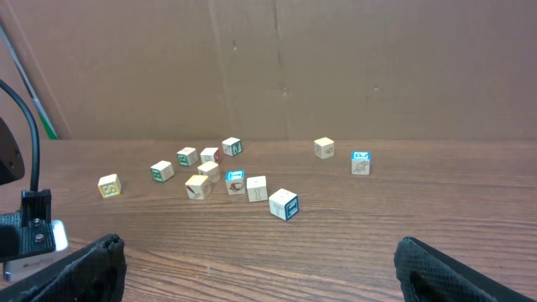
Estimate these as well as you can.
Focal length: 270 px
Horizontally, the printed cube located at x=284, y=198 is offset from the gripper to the right.
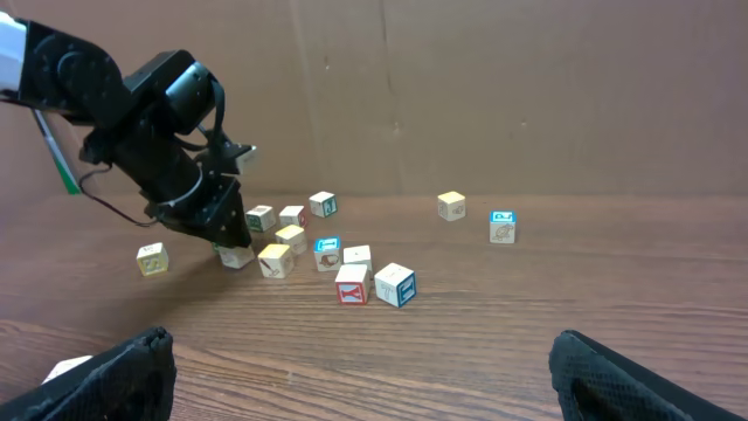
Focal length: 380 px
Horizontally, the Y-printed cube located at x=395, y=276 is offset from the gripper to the right.
